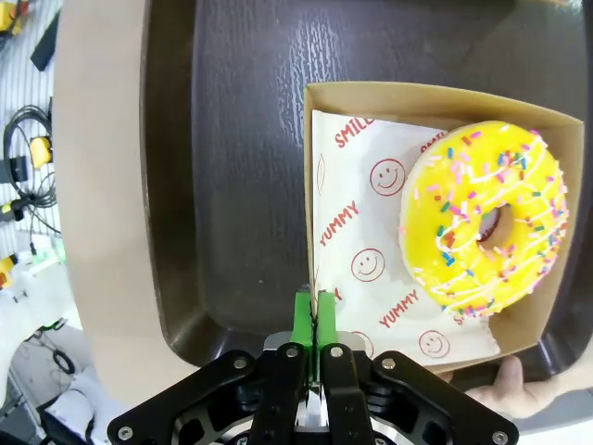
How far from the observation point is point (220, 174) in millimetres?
387

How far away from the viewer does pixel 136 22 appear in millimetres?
349

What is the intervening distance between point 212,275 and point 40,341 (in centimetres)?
233.5

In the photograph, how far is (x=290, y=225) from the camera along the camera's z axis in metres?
0.393

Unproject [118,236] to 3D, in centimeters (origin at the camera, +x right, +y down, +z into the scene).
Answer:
(-25.9, 1.1, 44.0)

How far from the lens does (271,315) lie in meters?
0.432

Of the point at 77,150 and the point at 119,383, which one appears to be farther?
the point at 119,383

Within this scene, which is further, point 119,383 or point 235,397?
point 119,383

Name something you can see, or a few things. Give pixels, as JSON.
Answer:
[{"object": "yellow donut", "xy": [486, 217]}, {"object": "cardboard box", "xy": [435, 102]}]

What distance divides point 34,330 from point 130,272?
1.118 feet

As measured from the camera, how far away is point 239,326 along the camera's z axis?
44.6 centimetres

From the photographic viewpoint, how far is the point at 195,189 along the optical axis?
394mm

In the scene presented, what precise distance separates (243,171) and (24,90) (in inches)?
25.30

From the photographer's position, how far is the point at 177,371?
0.499 metres

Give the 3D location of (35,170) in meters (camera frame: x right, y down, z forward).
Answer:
(-0.561, -0.127, 0.559)

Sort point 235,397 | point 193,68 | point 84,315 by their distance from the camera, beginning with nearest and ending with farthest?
1. point 235,397
2. point 193,68
3. point 84,315

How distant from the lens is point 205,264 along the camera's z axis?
42.4 centimetres

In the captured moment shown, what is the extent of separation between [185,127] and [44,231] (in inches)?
21.50
